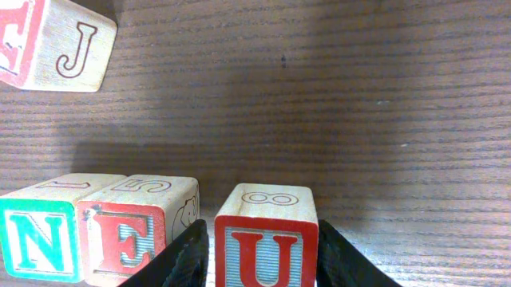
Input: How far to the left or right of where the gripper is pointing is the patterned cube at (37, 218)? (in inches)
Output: It's 2.8 inches to the left.
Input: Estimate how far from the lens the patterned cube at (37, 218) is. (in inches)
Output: Maybe 3.3 inches.
